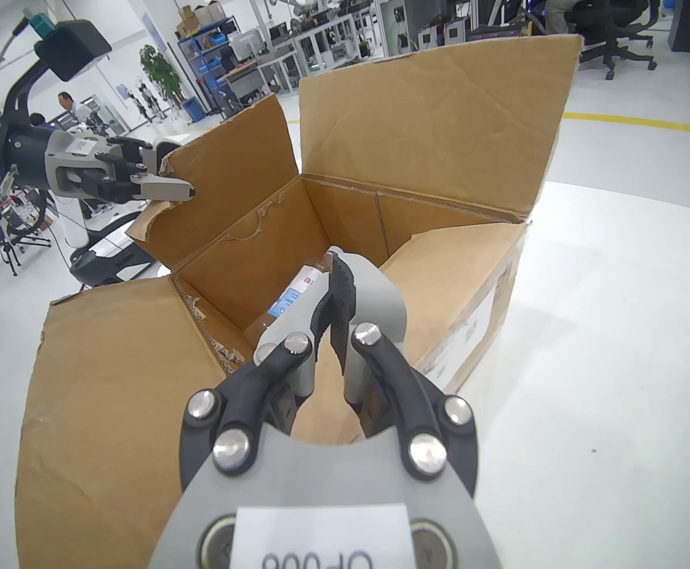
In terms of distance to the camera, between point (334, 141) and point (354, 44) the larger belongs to point (354, 44).
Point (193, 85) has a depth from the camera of 461.1 centimetres.
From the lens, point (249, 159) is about 32.7 centimetres away.
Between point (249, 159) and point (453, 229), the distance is 25.9 centimetres.
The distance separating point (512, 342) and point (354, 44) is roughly 558.6 centimetres.
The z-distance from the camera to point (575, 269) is 31.1 centimetres.
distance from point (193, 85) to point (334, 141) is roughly 604.9 centimetres
